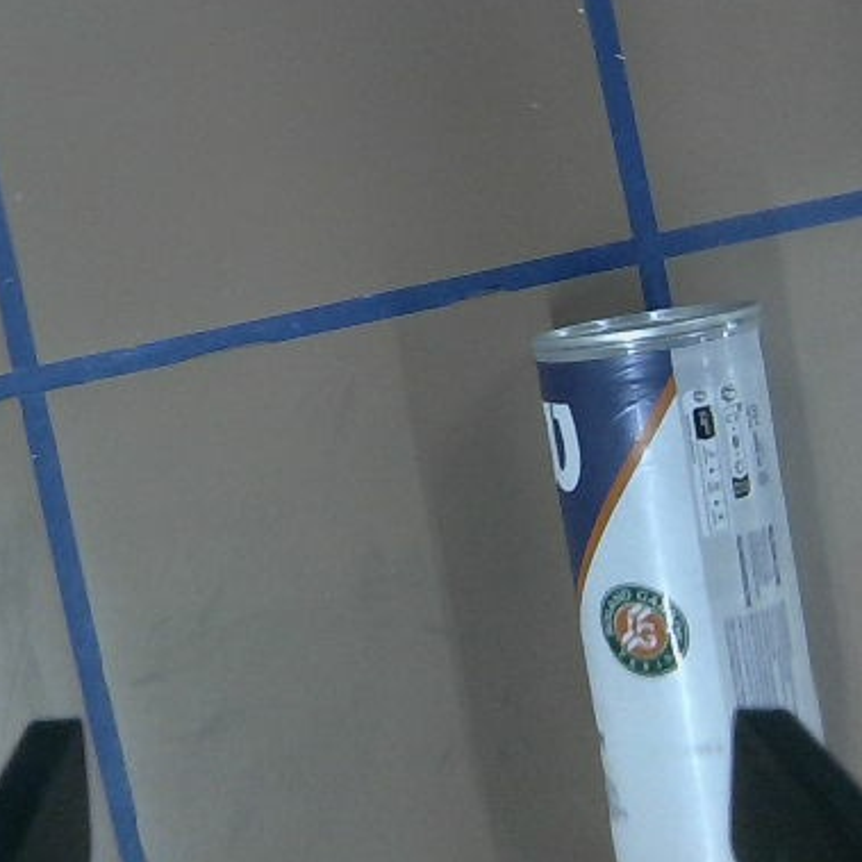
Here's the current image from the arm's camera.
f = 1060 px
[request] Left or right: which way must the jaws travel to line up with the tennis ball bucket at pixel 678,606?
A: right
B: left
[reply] A: right
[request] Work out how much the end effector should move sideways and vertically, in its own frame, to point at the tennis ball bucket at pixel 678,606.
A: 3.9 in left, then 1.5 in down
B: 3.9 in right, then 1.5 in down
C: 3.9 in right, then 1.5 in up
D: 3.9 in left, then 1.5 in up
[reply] B: 3.9 in right, then 1.5 in down
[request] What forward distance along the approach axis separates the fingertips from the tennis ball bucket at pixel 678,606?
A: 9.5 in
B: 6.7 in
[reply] B: 6.7 in
